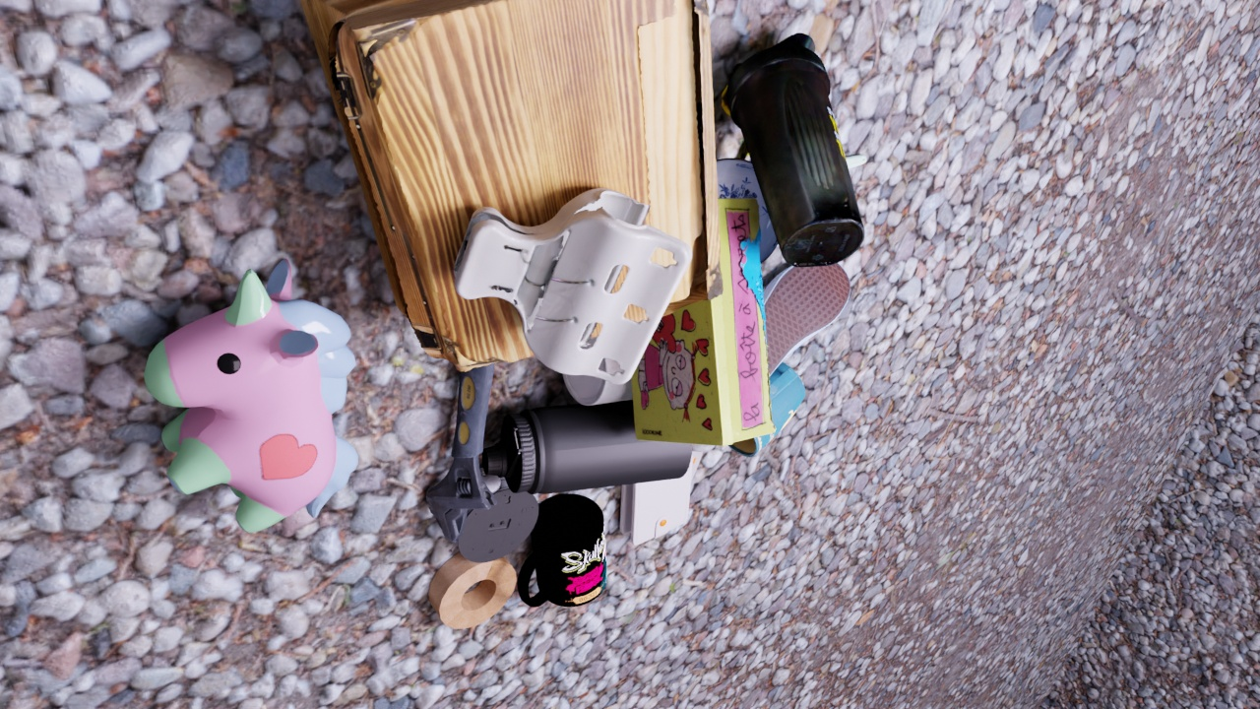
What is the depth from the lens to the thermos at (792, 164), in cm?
81.1
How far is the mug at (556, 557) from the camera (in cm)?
100.5
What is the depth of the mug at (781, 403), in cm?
108.2
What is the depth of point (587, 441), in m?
0.86
